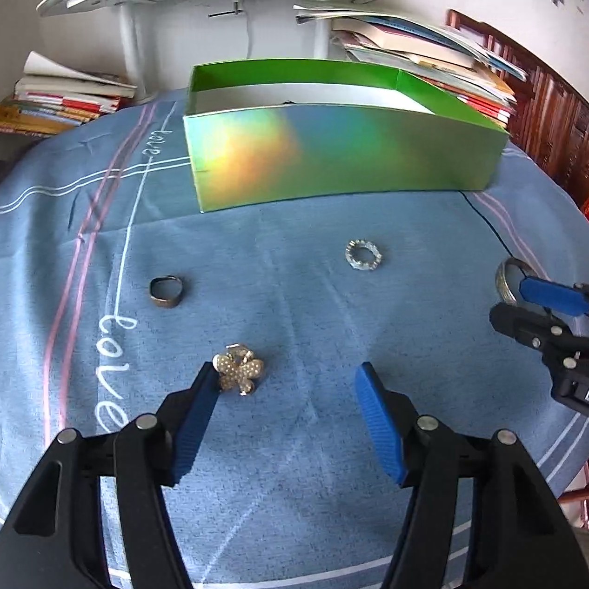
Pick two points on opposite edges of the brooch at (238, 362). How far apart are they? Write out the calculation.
True size ~ 2.4 cm
Edges: (233, 344), (247, 395)
Size in the image = sqrt((247 - 233)**2 + (395 - 344)**2) = 53 px
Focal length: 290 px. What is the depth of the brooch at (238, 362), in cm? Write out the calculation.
Distance from the camera = focal length * true size / size in the image = 290 * 2.4 / 53 = 13.1 cm
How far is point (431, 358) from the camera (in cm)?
13.3
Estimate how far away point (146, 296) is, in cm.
14.9
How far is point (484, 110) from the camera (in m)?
0.328
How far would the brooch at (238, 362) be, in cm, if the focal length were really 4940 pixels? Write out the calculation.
Distance from the camera = focal length * true size / size in the image = 4940 * 2.4 / 53 = 223.7 cm
